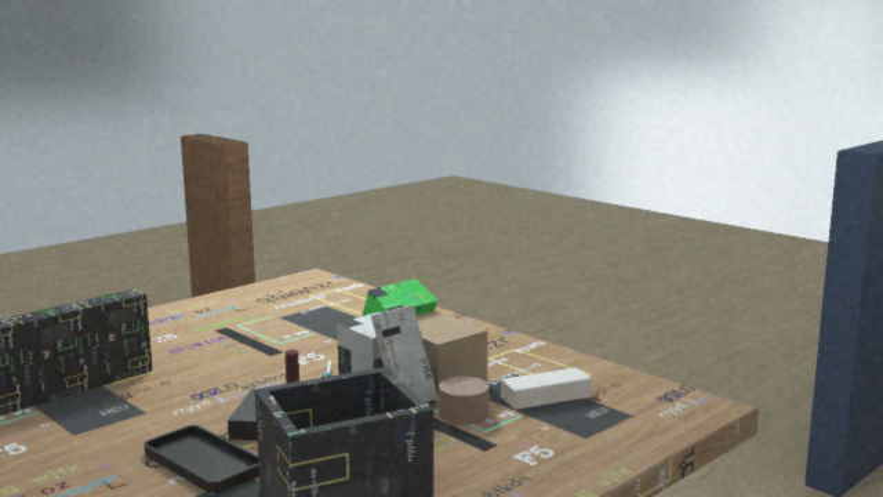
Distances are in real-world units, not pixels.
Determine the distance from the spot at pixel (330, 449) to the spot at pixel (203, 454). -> 196 mm.
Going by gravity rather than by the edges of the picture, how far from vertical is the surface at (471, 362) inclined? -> 0°.
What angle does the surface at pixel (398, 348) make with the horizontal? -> 67°.
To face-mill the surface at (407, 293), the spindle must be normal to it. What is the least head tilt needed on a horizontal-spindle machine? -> 67°.
